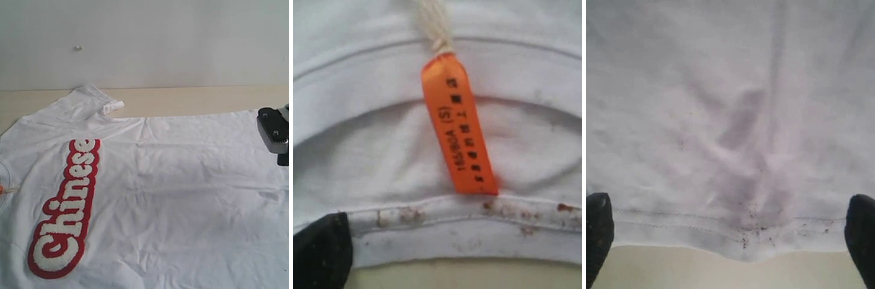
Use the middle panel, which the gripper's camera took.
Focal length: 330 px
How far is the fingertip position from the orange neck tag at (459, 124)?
4.7 cm.
